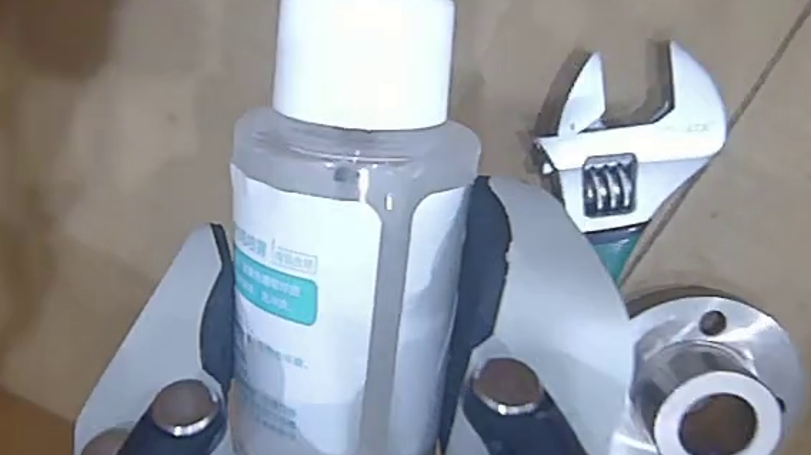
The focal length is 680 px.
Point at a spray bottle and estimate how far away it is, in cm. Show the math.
Position in the image: (356, 170)
Edges: (232, 180), (463, 212)
Size in the image = √((463 − 232)² + (212 − 180)²) = 233 px
Physical size ≈ 3.5 cm
Distance from the camera = focal length × physical size ÷ size in the image = 680 × 3.5 ÷ 233 = 10.2 cm
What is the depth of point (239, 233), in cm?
10.8
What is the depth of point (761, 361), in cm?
17.2
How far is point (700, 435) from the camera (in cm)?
16.8
